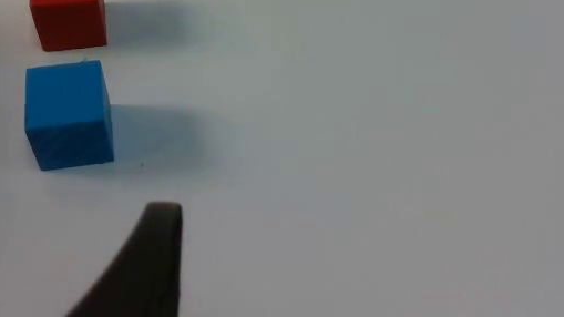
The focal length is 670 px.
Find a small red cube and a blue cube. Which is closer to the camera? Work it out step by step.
Small red cube: at (68, 9), depth ≈ 48.6 cm
Blue cube: at (68, 109), depth ≈ 41.5 cm
Compare the depths: 41.5 < 48.6
Answer: blue cube
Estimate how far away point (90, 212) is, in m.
0.428
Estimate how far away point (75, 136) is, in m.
0.420
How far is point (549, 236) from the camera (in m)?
0.413
